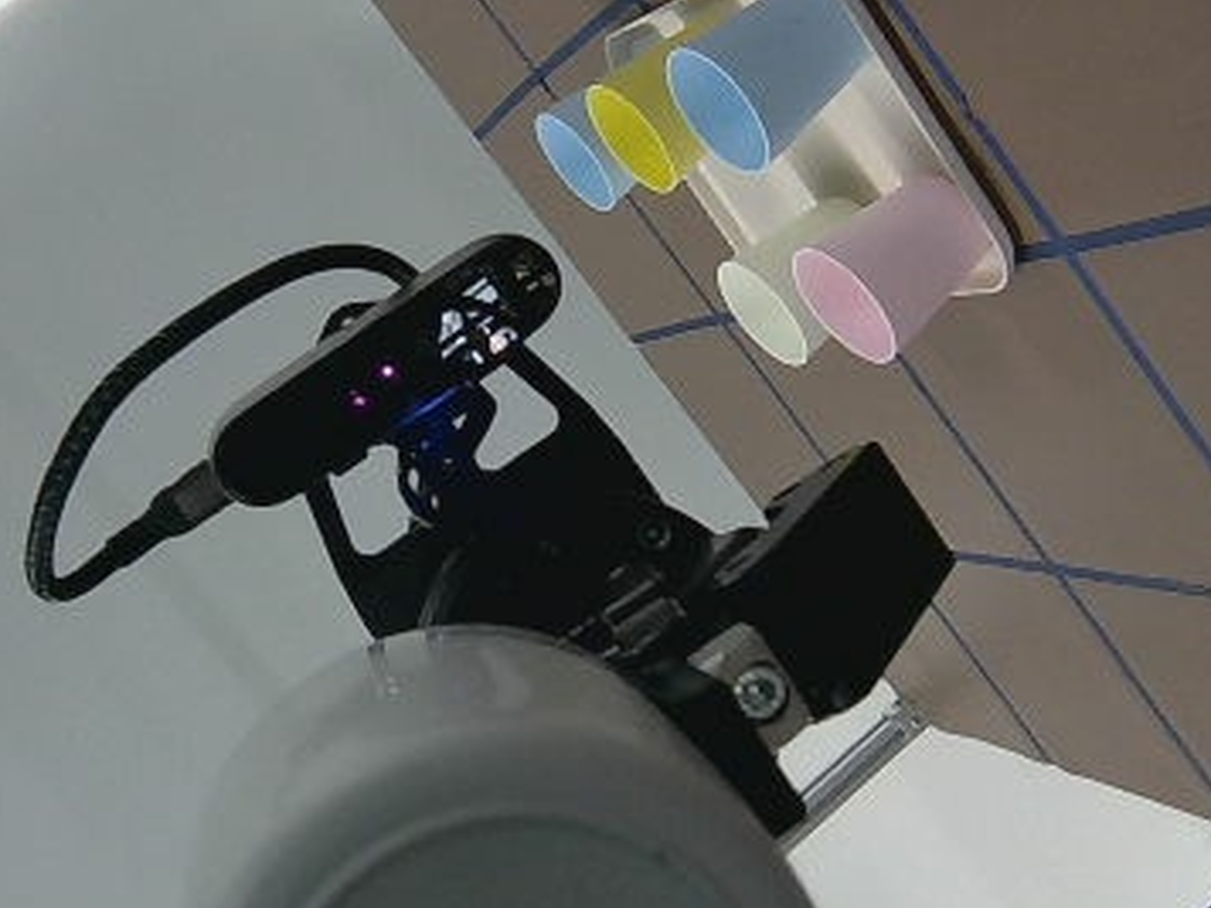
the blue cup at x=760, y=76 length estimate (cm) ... 10
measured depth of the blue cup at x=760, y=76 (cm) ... 78
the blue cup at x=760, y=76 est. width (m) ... 0.06
